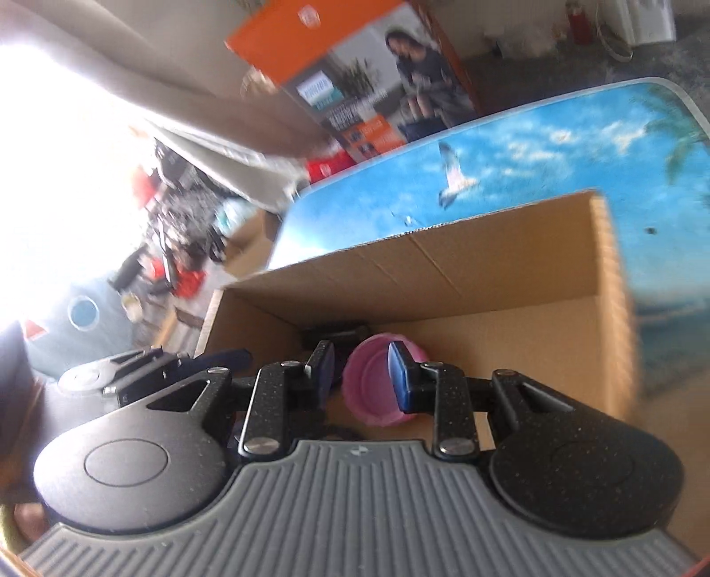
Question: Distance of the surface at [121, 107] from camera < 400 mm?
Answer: Nope.

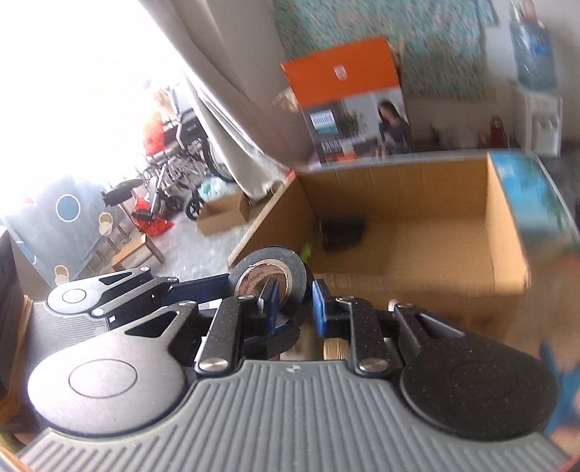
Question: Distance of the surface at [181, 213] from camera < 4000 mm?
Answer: Yep.

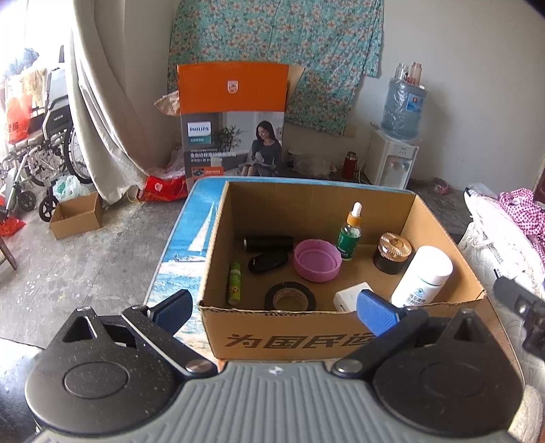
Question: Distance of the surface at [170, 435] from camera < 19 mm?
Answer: Nope.

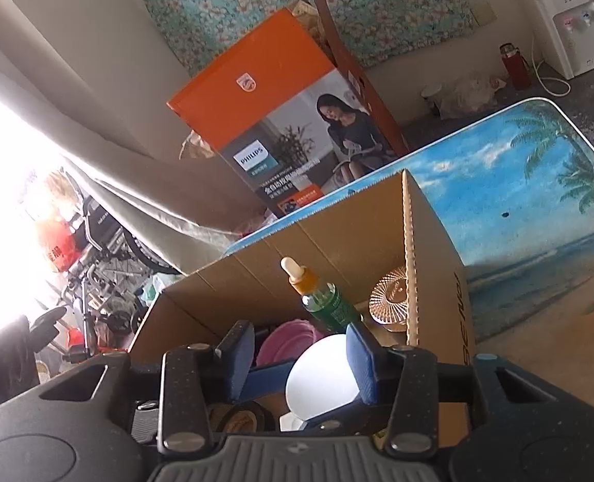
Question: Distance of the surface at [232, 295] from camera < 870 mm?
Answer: Yep.

